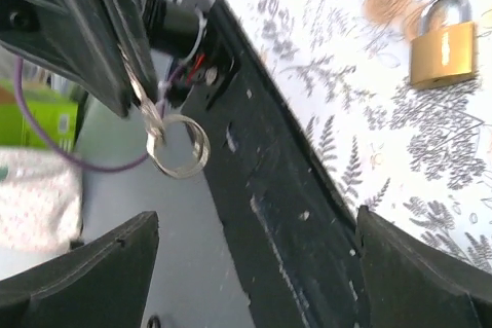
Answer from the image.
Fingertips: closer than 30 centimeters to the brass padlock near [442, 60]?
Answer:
Yes
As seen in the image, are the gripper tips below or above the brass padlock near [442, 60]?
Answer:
Below
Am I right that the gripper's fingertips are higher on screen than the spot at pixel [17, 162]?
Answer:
No
